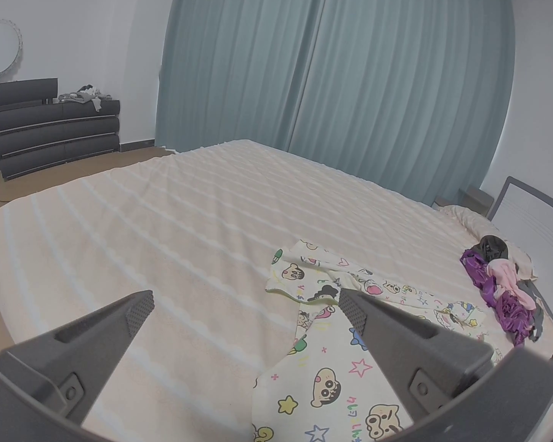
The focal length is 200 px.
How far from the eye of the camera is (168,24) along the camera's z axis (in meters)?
1.235

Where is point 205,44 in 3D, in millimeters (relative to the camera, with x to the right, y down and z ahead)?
(-596, -1610, 1301)

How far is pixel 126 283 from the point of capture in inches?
9.22

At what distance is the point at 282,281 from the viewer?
34.7 cm

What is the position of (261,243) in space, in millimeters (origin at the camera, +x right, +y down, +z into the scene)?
(-32, 48, 421)

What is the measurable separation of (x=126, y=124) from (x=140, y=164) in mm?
1597

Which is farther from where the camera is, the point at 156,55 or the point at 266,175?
the point at 156,55

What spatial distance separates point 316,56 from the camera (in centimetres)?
119.8

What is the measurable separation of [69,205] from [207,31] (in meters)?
1.950

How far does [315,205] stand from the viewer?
665 millimetres

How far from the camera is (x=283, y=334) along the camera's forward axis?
0.863 feet

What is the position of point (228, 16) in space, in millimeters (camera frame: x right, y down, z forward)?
(-350, -1776, 1142)

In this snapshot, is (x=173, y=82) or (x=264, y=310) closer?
(x=264, y=310)

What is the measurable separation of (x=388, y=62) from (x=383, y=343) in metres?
1.759

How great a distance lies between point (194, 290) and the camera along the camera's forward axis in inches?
10.82

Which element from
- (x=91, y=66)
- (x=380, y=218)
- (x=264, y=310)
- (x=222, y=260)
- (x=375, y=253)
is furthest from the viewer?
(x=91, y=66)

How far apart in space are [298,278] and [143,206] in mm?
372

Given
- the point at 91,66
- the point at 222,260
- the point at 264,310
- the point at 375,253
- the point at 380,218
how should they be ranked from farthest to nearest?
the point at 91,66 > the point at 380,218 > the point at 375,253 > the point at 222,260 > the point at 264,310

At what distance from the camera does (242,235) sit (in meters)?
0.422

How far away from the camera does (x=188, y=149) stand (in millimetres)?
1843

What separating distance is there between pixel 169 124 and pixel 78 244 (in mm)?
2042

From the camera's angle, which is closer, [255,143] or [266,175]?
[266,175]

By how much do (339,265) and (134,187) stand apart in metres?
0.547
